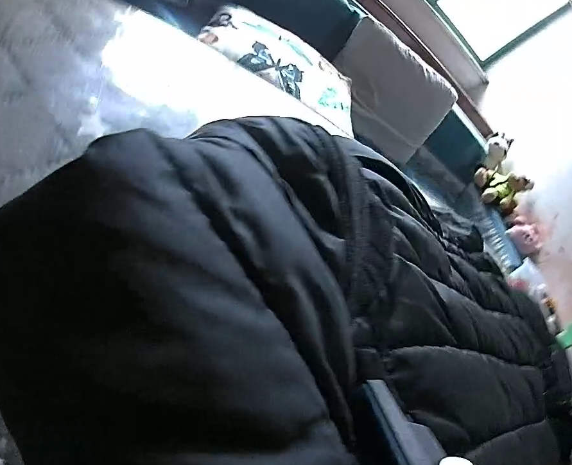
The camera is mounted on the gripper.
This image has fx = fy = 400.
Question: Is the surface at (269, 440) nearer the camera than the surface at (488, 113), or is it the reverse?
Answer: the surface at (269, 440)

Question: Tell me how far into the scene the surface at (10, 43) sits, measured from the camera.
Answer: ~20.5cm

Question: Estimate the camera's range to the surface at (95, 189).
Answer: ~7.0cm

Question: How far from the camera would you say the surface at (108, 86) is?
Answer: ~24.0cm

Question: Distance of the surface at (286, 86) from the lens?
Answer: ~110.3cm

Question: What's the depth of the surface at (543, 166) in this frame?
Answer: ~198.3cm

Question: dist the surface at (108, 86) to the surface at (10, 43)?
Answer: ~8.5cm

